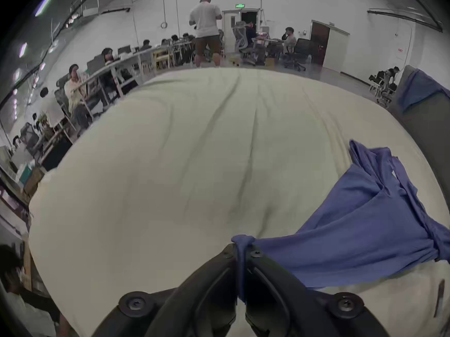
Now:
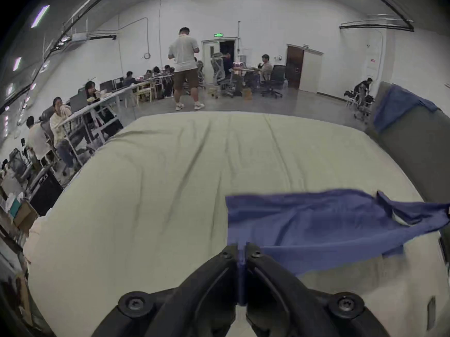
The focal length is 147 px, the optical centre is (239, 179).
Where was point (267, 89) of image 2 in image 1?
[290, 61]
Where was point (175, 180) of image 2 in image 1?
[209, 112]
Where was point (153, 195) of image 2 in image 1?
[185, 123]
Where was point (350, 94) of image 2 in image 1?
[374, 79]
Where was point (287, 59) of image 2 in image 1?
[311, 35]
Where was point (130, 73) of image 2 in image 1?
[147, 41]
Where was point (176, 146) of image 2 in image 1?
[207, 89]
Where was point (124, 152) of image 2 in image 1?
[150, 96]
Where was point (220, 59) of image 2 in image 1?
[243, 28]
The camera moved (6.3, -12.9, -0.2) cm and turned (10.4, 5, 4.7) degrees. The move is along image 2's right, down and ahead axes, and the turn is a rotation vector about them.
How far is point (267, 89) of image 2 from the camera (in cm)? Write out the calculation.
In image 1: (290, 61)
Lens distortion: too large to triangulate
Depth by eye ≈ 377.2 cm
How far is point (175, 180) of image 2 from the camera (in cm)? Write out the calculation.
In image 1: (209, 112)
Lens distortion: too large to triangulate
Depth by eye ≈ 45.3 cm
